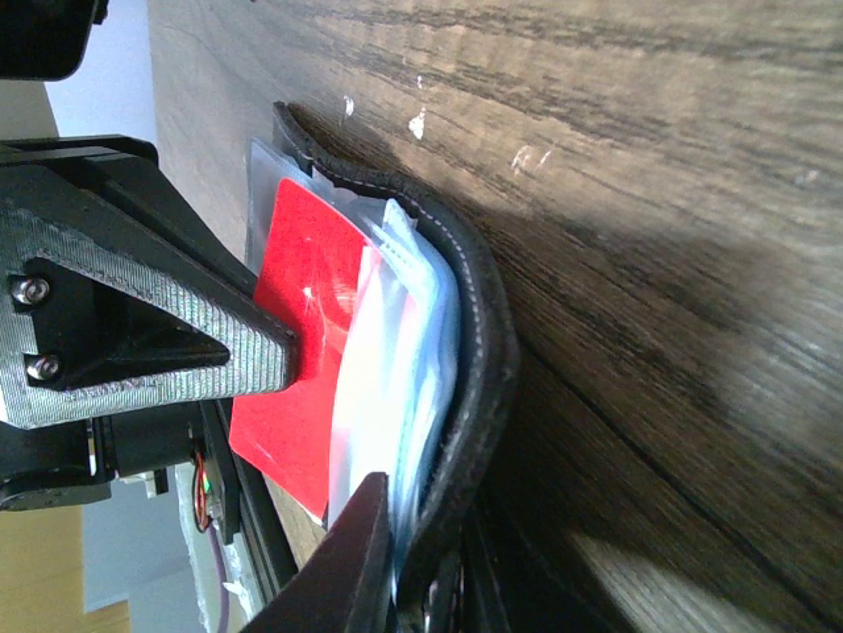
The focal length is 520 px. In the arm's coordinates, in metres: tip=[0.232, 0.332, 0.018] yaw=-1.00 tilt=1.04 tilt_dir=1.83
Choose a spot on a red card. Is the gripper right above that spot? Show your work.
Red card: pixel (314, 247)
Where the gripper would land: (468, 489)
Error right in the image ≈ -0.033 m
Error up in the image ≈ 0.046 m
Image right, in the arm's axes = (cos(yaw), sin(yaw)) = (cos(-1.00), sin(-1.00)) = (0.540, -0.841)
Image up, in the arm's axes = (-sin(yaw), cos(yaw)) = (0.841, 0.540)
Move = error right * image right + error up * image up = -0.033 * (0.540, -0.841) + 0.046 * (0.841, 0.540) = (0.021, 0.053) m
Goal = tip + move = (0.232, 0.332) + (0.021, 0.053) = (0.253, 0.385) m
Length of the move = sqrt(0.021^2 + 0.053^2) = 0.057 m
Lined up (within 0.02 m)? 0.057 >= 0.02, so no
